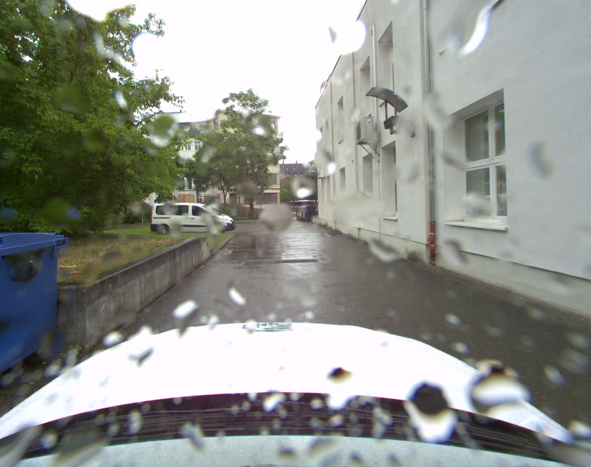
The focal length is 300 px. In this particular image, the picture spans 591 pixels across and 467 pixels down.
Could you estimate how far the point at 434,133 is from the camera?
728cm

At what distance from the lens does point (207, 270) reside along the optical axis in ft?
24.9

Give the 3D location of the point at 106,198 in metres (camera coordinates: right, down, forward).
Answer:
(-4.80, -0.86, 7.19)

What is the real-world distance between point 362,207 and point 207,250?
6.53 metres

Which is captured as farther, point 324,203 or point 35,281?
point 324,203

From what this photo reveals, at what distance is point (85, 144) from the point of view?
644 centimetres

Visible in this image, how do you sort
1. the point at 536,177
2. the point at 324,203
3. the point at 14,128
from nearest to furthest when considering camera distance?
the point at 536,177, the point at 14,128, the point at 324,203

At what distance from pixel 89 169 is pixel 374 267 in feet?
25.3

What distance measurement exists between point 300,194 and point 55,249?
7366 centimetres

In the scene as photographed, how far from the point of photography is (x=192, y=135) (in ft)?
25.0

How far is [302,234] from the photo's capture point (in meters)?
15.9

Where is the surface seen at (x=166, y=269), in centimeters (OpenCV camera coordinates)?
(-239, 66, 545)

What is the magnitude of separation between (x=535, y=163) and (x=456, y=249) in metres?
2.50

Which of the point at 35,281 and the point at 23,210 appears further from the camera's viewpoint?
the point at 23,210

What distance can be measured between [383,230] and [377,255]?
1.20 meters

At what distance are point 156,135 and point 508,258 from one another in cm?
879

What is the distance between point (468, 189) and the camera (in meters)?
7.22

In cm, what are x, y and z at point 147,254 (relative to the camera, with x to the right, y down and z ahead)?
(-267, 38, 528)

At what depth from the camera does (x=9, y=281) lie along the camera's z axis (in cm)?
229

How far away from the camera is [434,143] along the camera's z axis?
7.31 metres

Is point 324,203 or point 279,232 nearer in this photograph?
point 279,232

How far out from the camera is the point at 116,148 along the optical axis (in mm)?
6703

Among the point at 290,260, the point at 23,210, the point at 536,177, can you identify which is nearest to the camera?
the point at 536,177
